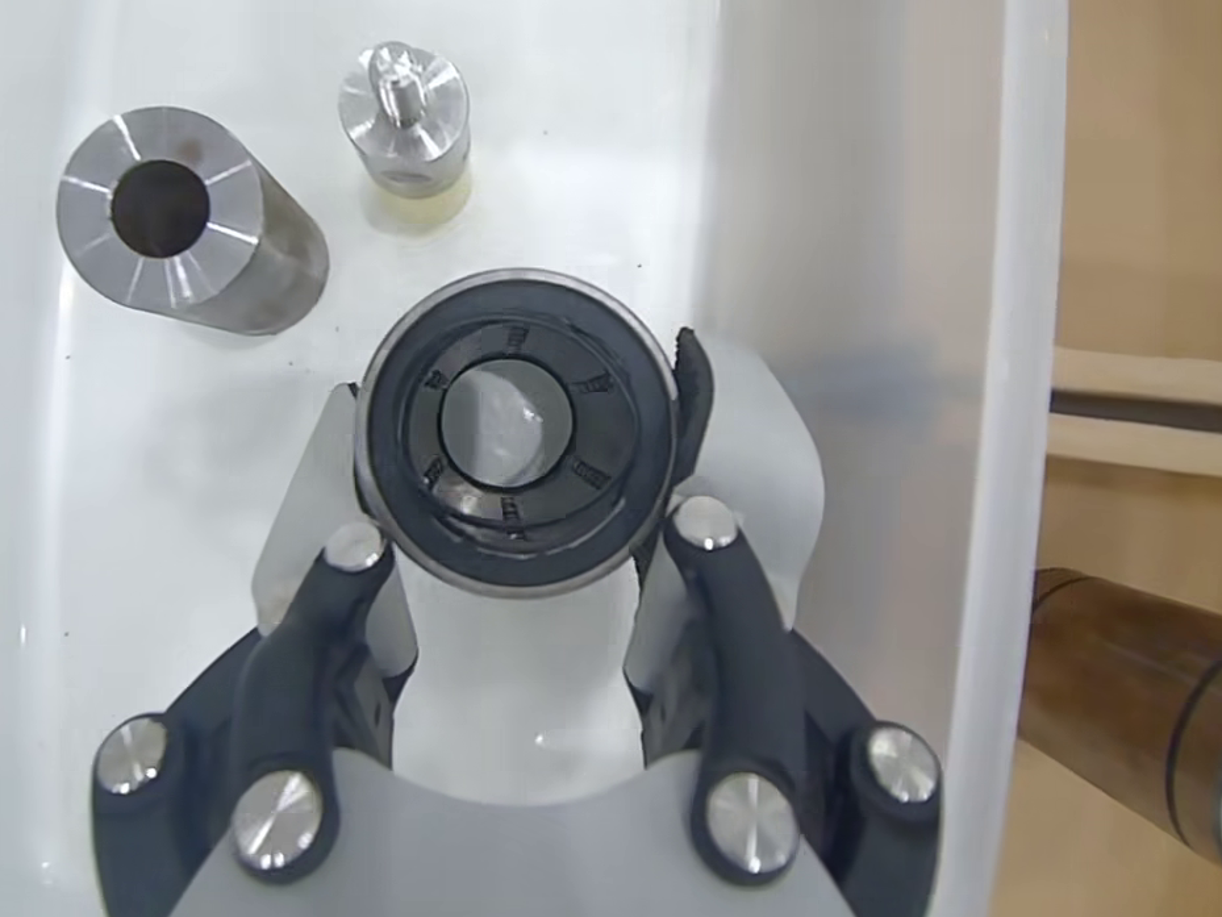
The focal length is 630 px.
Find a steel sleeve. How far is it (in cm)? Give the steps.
Position in the image: (179, 229)
Edges: (119, 303), (260, 162)
Size in the image = √((260 − 119)² + (303 − 162)²) = 199 px
True size ≈ 3.6 cm
Depth = focal length × true size ÷ size in the image = 630 × 3.6 ÷ 199 = 11.4 cm
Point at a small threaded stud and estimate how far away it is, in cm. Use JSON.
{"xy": [408, 111], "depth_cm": 11.8}
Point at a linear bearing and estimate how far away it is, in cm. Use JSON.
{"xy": [1209, 729], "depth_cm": 11.3}
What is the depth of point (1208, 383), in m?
0.12
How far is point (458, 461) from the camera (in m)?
0.11
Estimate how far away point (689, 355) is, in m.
0.11
